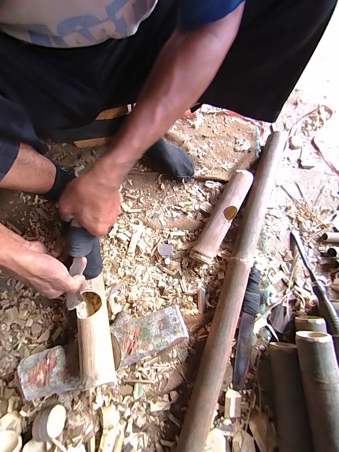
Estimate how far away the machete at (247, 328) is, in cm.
41.8
